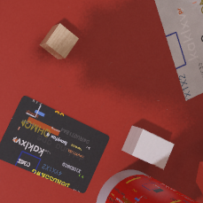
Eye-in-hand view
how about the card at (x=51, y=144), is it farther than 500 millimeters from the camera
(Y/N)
N.
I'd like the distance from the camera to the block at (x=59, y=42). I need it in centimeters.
25.7
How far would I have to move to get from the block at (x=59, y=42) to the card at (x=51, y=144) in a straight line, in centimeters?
8.5
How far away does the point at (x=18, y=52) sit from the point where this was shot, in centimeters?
26.3
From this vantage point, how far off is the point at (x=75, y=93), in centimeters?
28.7
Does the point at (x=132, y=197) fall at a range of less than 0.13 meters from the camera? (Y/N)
N.
